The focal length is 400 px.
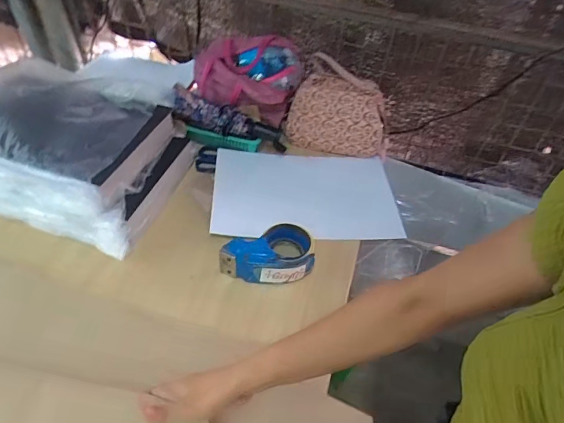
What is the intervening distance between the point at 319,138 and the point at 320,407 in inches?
23.92

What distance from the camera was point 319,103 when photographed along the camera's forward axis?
914mm

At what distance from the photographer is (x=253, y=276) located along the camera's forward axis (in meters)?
0.690

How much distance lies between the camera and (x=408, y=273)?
1.129 m

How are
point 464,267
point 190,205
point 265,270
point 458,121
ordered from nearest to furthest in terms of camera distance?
point 464,267, point 265,270, point 190,205, point 458,121

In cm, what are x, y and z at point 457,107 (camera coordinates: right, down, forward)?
(44.9, -26.5, 101.7)

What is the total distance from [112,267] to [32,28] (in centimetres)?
77.6

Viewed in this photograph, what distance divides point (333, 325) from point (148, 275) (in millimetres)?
412

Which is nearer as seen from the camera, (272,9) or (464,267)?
(464,267)

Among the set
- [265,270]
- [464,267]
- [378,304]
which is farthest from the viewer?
[265,270]

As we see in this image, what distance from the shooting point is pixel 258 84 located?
0.898 m

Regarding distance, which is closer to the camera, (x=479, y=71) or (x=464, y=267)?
(x=464, y=267)

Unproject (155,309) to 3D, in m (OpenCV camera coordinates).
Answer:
(-0.211, 0.163, 0.663)

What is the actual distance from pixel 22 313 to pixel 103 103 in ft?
1.377

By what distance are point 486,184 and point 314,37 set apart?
0.610 meters

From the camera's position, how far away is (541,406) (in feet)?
0.741

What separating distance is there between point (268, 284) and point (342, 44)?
0.652 m

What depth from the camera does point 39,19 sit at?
3.447 feet

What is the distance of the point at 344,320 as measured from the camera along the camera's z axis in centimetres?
43.1

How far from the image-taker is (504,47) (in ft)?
3.009

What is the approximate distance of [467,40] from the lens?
3.018 feet

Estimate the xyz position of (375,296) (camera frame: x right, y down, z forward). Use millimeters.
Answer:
(102, 92, 431)
